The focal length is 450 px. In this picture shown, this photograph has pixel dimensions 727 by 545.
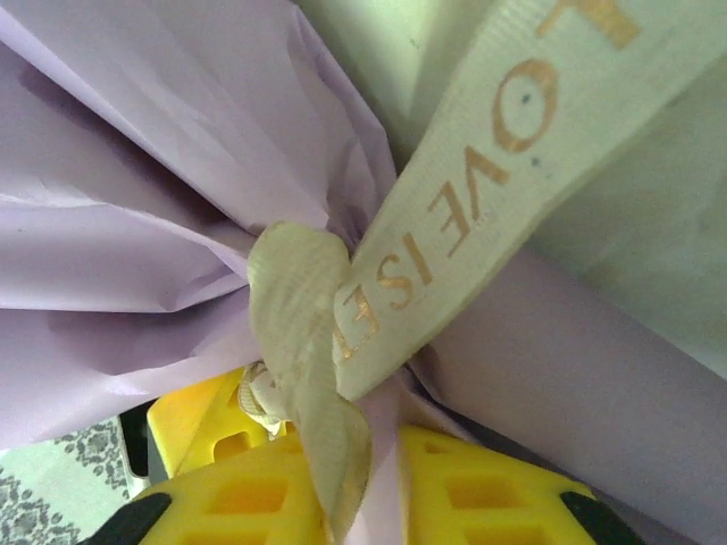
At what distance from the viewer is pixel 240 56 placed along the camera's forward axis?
7.9cm

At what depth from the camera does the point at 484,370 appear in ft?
0.27

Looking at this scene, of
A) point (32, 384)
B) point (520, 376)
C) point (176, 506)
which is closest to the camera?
point (176, 506)

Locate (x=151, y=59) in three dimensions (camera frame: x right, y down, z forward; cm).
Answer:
(-3.5, -3.6, 7.3)

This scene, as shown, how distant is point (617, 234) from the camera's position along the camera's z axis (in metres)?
0.09

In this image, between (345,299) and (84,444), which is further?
(84,444)

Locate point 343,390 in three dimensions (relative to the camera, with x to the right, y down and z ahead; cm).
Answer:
(-0.3, 1.8, 7.0)

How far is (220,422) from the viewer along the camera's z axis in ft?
0.39

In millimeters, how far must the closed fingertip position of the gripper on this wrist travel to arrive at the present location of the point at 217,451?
49

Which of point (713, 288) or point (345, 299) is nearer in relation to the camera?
point (345, 299)

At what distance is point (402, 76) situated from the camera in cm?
9.4

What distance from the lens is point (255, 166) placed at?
8.2cm

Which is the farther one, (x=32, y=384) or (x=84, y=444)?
(x=84, y=444)

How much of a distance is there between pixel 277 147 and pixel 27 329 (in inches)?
3.15

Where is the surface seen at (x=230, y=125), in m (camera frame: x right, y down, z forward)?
(-0.024, -0.027, 0.079)

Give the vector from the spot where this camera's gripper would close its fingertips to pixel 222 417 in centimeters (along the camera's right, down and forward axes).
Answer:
(-3.8, 0.2, 2.4)

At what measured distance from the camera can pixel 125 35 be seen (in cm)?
7.2

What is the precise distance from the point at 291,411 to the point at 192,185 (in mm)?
44

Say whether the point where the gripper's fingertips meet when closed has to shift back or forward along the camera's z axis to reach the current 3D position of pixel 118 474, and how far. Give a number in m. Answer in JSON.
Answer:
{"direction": "forward", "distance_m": 0.606}

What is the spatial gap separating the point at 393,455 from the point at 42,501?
0.82m

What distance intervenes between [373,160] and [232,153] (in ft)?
0.10

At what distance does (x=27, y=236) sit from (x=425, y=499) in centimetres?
9.3

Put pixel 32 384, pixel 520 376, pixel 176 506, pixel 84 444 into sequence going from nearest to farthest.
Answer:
pixel 176 506 < pixel 520 376 < pixel 32 384 < pixel 84 444

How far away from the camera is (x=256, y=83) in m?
0.08

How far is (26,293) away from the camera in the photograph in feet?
0.32

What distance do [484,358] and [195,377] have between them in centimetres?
7.2

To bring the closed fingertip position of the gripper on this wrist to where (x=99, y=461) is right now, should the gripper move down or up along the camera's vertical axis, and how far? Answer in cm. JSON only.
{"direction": "down", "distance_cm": 25.7}
